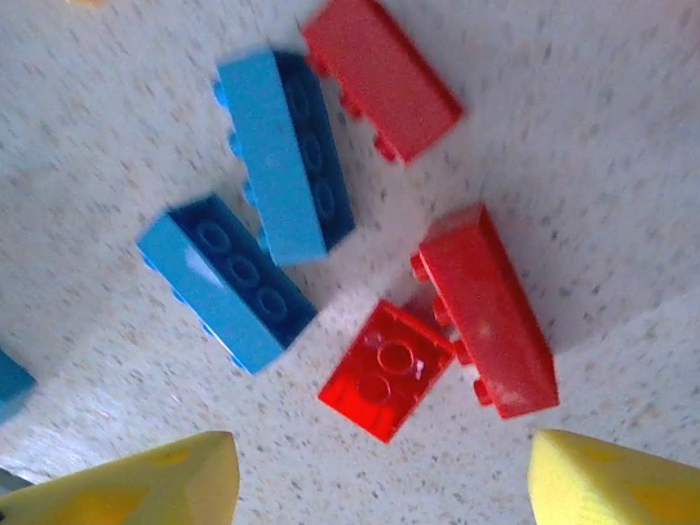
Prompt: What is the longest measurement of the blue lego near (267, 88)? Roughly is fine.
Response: 6 cm

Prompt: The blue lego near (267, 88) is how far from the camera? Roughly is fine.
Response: 15 cm

